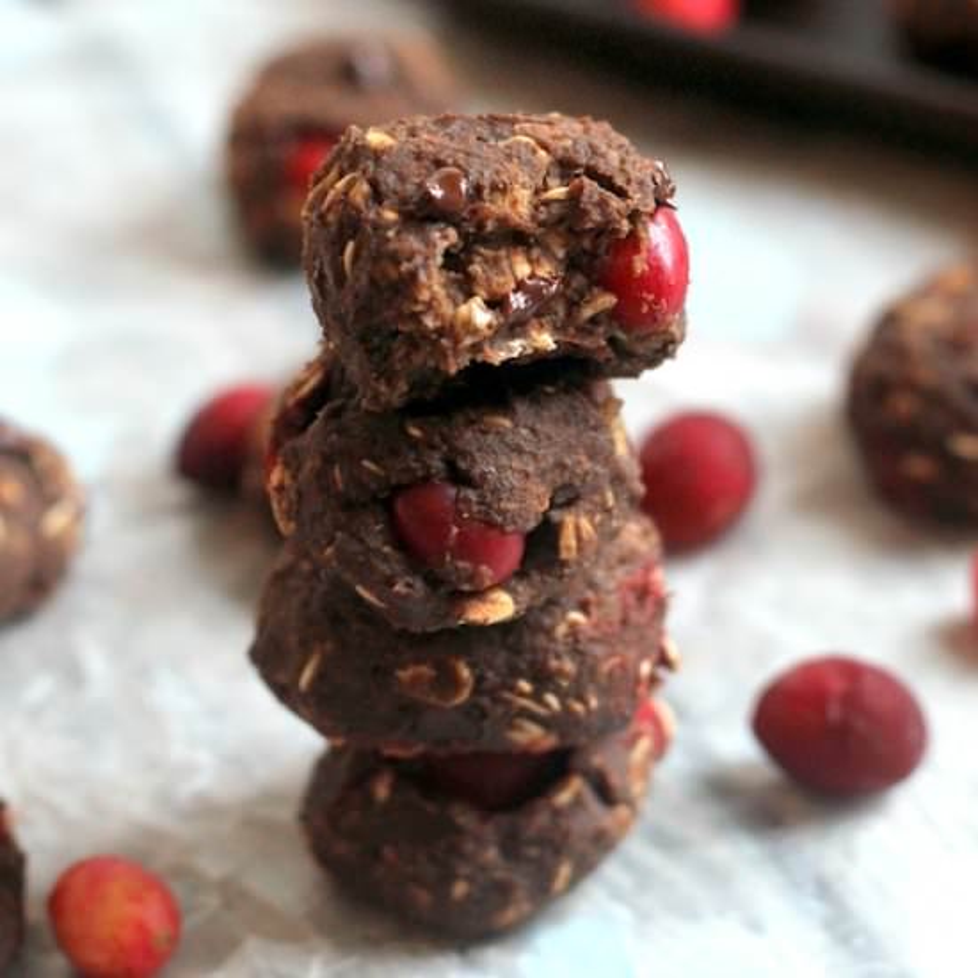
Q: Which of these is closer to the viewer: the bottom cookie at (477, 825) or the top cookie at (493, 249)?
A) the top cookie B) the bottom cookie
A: A) the top cookie
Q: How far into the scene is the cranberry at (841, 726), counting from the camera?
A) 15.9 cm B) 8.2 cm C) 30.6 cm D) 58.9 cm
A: C) 30.6 cm
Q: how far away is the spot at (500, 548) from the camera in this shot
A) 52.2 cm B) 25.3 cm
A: B) 25.3 cm
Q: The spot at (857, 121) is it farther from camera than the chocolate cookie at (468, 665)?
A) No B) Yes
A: B) Yes
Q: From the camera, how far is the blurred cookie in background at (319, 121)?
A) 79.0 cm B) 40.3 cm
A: B) 40.3 cm
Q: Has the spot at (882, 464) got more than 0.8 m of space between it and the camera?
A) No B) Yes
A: A) No
